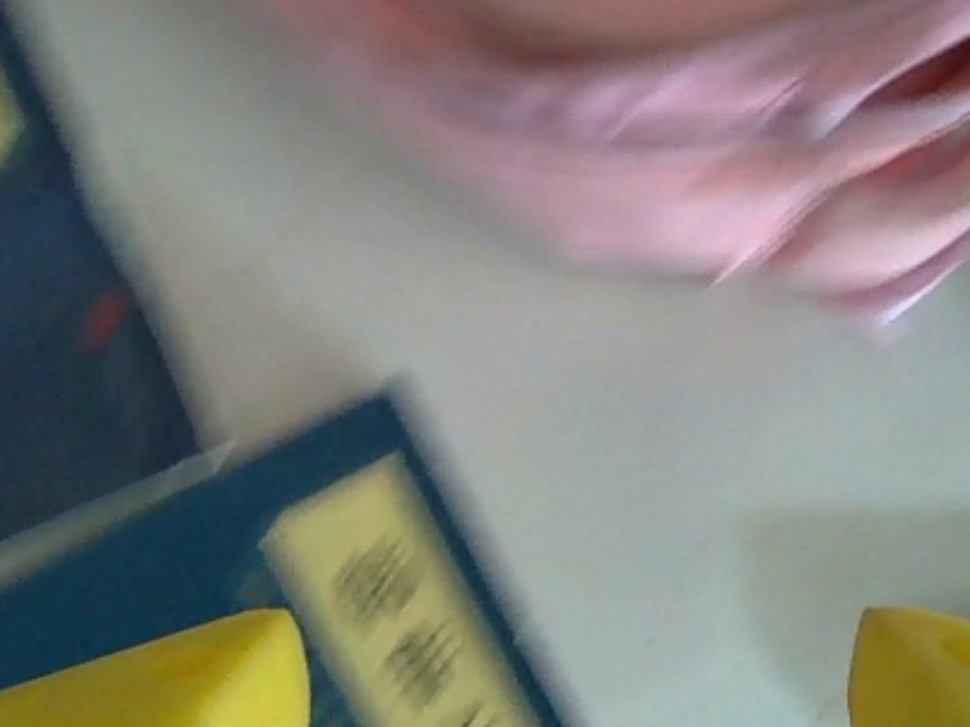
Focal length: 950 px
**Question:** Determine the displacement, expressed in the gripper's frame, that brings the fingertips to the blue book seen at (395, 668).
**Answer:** Left: 41mm / down: 101mm / forward: 94mm.

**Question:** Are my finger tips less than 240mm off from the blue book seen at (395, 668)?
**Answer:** Yep.

